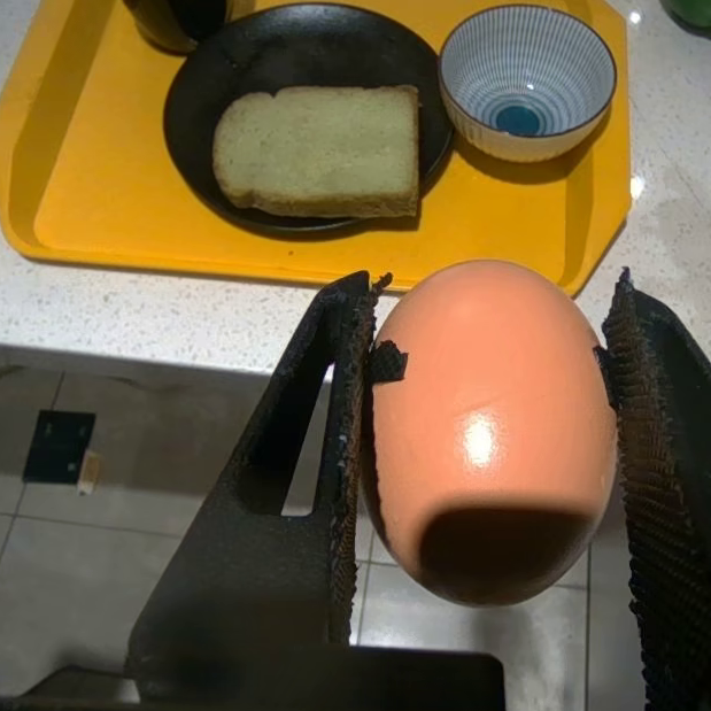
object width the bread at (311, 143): 135 mm
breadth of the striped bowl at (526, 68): 113 mm
